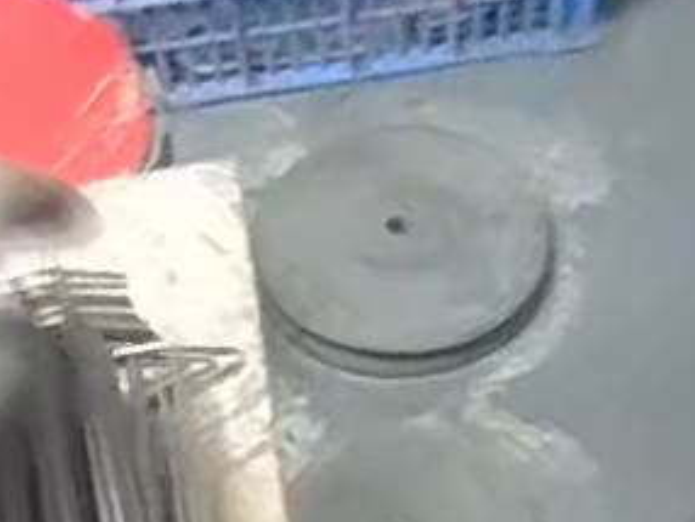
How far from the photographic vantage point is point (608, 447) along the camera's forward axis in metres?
1.217

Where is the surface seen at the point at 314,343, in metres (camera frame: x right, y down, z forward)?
(-0.030, 0.077, 1.263)

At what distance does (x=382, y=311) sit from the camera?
127.5 centimetres

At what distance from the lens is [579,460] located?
1.213 m

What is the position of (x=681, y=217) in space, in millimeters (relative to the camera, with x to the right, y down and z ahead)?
(334, -43, 1369)

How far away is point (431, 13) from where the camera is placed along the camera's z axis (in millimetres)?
1522

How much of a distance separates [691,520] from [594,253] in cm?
32.0

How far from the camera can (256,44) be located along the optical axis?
4.939 feet

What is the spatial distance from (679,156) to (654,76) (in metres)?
0.109

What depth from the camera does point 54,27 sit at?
109.8cm

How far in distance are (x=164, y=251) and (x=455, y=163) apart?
70.2 cm

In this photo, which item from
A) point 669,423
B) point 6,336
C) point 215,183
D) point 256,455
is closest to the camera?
point 6,336

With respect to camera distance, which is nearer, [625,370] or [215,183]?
[215,183]

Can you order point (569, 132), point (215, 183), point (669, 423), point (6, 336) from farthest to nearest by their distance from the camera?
point (569, 132) > point (669, 423) > point (215, 183) > point (6, 336)

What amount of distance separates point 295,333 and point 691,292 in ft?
1.241

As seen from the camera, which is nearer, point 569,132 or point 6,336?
point 6,336

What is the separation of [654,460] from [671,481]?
0.028 metres

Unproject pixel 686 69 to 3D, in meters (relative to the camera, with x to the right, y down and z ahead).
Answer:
(0.363, -0.205, 1.475)

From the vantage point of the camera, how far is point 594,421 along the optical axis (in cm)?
124.3

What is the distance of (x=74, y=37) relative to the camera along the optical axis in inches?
43.25

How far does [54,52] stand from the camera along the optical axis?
43.23 inches

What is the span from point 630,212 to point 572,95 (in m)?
0.189

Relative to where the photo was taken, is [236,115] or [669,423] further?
[236,115]
